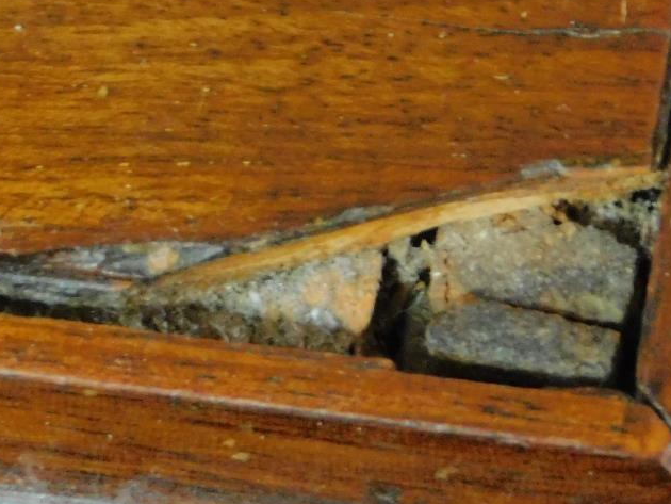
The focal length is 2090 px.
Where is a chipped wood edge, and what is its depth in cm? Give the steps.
Pixel: (411, 223)
Opposite edges: (148, 286), (656, 171)
Apparent size = sqrt((656 - 148)^2 + (286 - 171)^2) = 521 px
Actual size: about 6.4 cm
Distance from the camera = focal length * actual size / apparent size = 2090 * 6.4 / 521 = 25.7 cm
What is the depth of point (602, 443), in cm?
23.9
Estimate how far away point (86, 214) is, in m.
0.258
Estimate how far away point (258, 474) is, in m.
0.247
